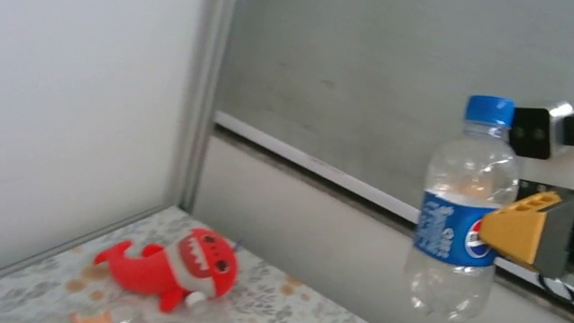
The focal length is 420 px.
Based on the image, is the blue cap seen at x=492, y=110 more than 40 millimeters across?
Answer: No
i want the blue-labelled bottle seen at x=471, y=176 where the blue cap seen at x=492, y=110 is. how far left/right, up/down and forward/back in camera terms? Report lengths in mm. Roughly is fine.
Answer: Right by 14 millimeters; up by 43 millimeters; back by 1 millimeter
